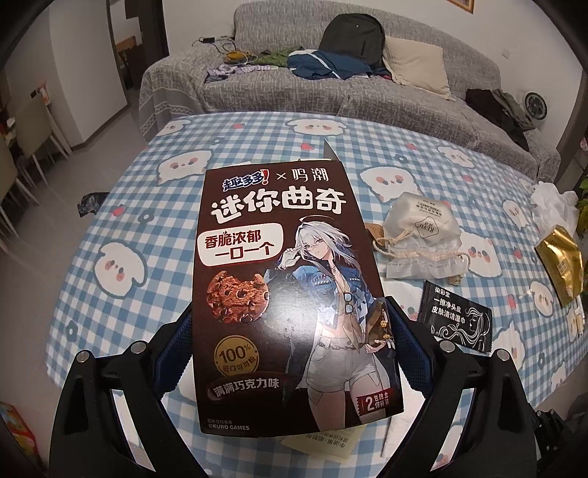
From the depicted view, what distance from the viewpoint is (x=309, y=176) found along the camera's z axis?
13.4cm

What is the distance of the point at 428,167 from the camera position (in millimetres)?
353

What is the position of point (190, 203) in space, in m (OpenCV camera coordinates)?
(-0.139, -0.053, 0.285)

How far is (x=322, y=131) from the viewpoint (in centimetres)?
39.4

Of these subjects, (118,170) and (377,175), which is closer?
(377,175)

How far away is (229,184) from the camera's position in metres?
0.13

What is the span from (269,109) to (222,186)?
2.735ft

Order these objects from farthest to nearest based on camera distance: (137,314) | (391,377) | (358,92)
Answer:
(358,92) > (137,314) > (391,377)

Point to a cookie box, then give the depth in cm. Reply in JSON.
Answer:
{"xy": [290, 287], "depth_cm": 9.8}

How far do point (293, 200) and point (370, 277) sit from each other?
58mm

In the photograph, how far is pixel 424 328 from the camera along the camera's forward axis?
3.05 inches

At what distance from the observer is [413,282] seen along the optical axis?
0.23 metres

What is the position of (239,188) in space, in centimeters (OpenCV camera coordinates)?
(-3.1, -3.1, 12.8)

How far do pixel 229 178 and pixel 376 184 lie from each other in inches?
9.79

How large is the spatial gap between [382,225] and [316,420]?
0.25 m

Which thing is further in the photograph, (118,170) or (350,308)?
(118,170)

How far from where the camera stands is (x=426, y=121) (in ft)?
2.41

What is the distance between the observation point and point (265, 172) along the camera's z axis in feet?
0.44
